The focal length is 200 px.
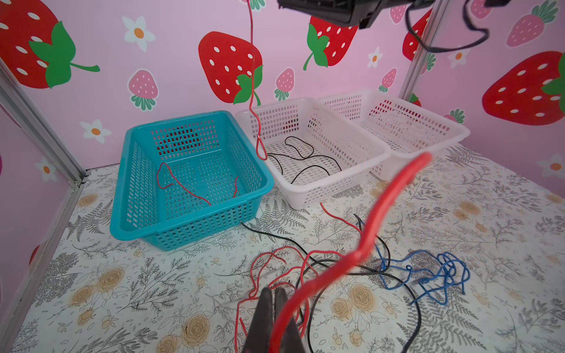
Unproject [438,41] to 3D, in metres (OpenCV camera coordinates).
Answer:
(0.579, -0.474, 0.695)

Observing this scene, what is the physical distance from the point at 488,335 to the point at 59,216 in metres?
0.875

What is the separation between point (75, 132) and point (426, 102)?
3.824ft

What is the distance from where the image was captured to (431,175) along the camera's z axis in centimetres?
53.7

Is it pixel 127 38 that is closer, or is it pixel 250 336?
pixel 250 336

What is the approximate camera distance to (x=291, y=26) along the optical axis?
0.559m

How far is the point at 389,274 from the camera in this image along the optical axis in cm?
34.9

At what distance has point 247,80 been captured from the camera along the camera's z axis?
1.968 feet

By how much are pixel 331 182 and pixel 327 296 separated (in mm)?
180

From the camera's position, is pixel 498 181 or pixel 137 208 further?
pixel 498 181

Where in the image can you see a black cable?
[305, 158]

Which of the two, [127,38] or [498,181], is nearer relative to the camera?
[127,38]

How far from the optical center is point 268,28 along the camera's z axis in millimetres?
543

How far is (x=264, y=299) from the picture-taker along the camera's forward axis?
0.271 feet

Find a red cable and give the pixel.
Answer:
[382, 207]

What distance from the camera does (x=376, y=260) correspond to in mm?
367

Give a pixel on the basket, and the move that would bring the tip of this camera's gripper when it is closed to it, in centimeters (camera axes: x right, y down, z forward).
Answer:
[275, 125], offset (0.5, -23.0, 53.6)

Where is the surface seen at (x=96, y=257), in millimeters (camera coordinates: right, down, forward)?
(-334, 127, 371)

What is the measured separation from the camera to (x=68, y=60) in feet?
1.441

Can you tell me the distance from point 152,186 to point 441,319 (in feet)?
1.971
